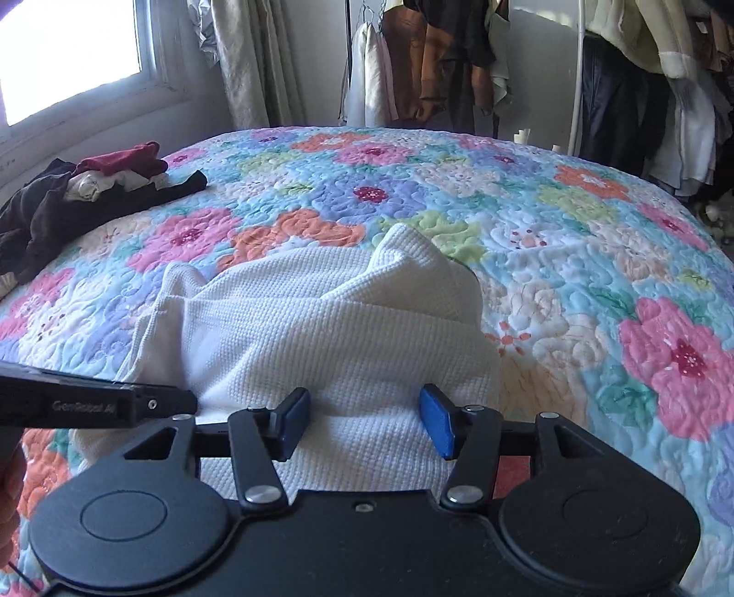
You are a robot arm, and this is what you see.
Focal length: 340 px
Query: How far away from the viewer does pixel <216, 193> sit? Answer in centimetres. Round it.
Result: 52 cm
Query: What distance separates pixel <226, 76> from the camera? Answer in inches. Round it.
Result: 41 in
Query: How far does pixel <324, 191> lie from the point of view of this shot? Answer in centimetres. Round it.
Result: 46 cm
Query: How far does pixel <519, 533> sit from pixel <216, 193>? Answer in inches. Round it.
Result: 24 in
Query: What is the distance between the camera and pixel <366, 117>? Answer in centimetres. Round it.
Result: 100 cm
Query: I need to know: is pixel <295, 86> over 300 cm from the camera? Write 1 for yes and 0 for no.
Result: 0
